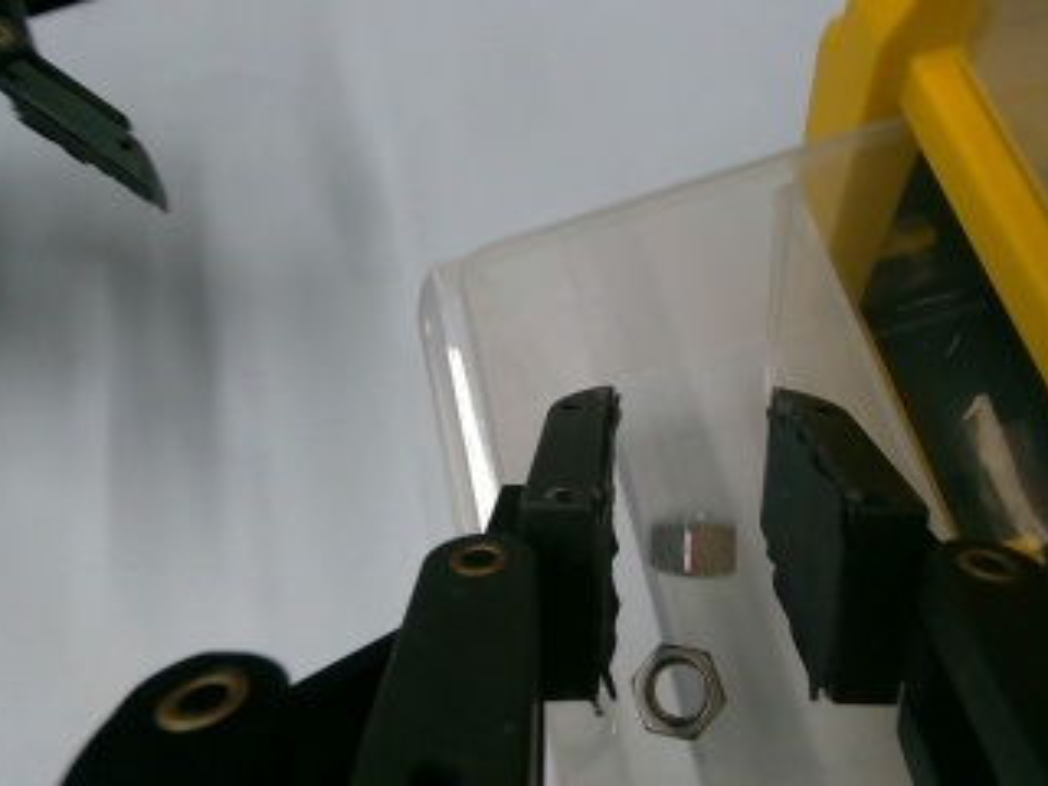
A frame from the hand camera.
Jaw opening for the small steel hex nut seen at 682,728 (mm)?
Around 21 millimetres across.
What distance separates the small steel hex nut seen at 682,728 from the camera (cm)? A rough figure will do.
Close to 17 centimetres.
